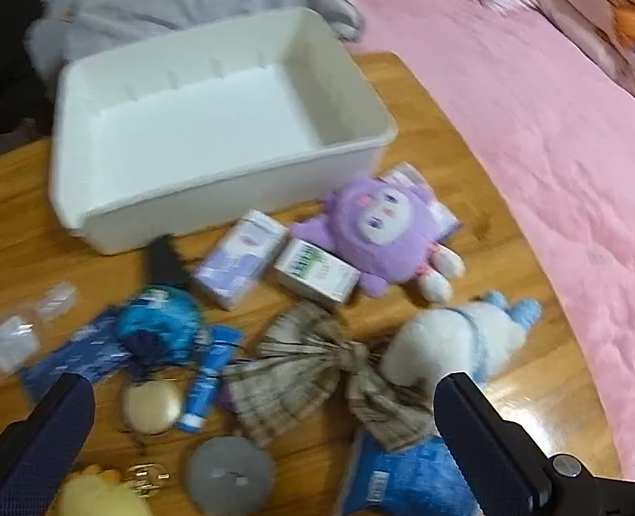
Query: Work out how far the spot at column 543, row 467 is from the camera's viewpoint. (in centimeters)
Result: About 7.0 cm
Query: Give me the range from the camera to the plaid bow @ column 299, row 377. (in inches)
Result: About 12.6 in
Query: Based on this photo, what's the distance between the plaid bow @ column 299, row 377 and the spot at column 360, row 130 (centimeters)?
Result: About 24.9 cm
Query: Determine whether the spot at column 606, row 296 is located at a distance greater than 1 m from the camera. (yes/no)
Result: No
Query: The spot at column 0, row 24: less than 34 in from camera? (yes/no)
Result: Yes
